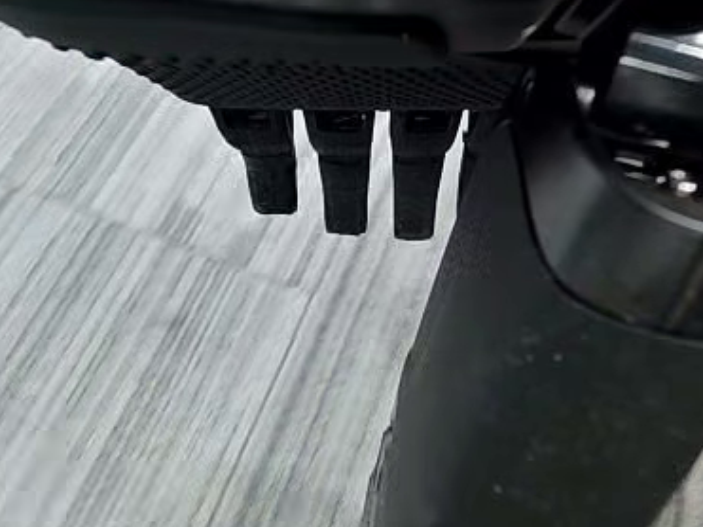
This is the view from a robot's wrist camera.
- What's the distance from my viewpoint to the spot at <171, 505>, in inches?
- 18.9in.
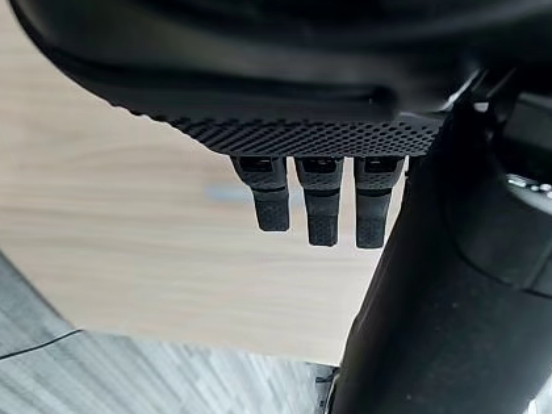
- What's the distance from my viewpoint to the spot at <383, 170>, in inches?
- 5.0in.
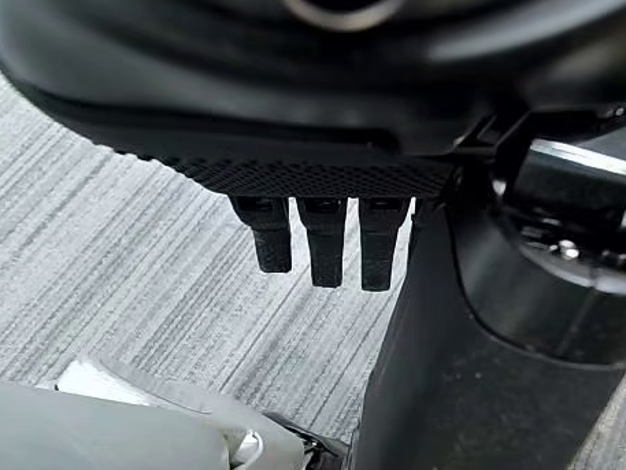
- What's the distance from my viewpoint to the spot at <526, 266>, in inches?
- 2.1in.
